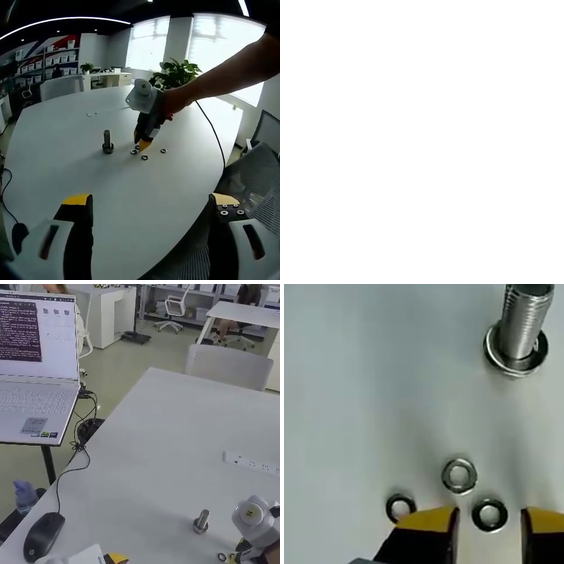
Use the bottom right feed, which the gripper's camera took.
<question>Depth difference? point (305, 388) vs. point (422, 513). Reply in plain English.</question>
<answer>That's about 0.070 m.</answer>
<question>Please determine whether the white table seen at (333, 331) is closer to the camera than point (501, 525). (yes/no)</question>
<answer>No</answer>
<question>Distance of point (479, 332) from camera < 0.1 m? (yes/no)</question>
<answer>No</answer>
